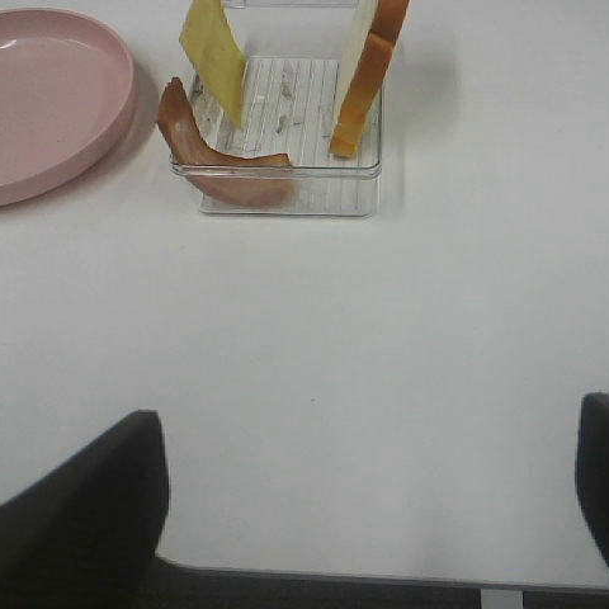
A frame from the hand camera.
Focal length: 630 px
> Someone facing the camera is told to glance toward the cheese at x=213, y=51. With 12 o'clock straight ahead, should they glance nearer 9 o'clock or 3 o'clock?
3 o'clock
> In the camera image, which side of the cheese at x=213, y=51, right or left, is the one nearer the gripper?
right
